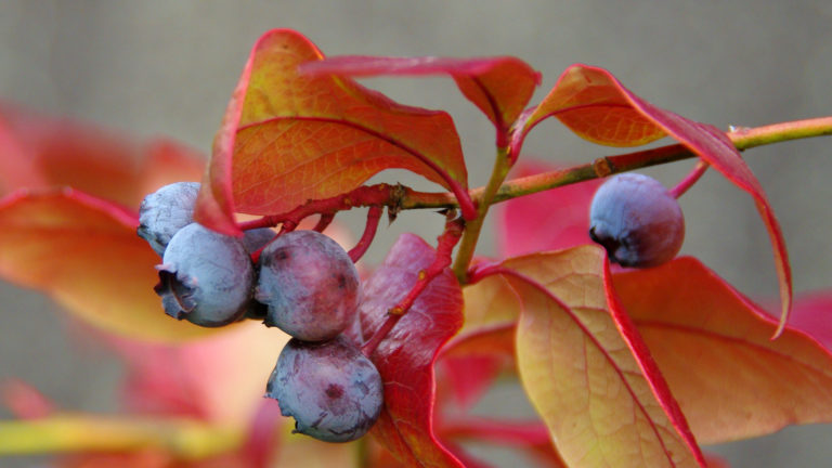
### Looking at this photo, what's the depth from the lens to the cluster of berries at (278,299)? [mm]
123 millimetres

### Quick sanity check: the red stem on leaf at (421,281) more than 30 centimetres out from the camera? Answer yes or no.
no

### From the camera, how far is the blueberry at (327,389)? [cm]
12.5 centimetres

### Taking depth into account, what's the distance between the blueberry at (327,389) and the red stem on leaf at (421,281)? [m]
0.016 metres

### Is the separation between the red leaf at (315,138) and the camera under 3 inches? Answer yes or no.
no

